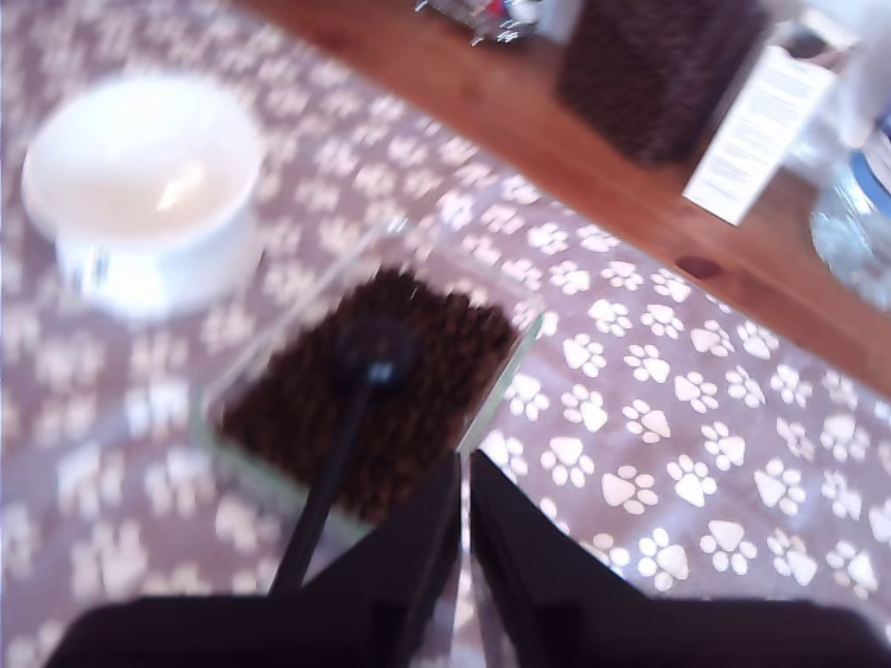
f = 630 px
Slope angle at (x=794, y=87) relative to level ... 86°
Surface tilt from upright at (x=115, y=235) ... 69°
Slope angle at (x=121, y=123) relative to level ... 60°
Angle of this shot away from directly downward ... 40°
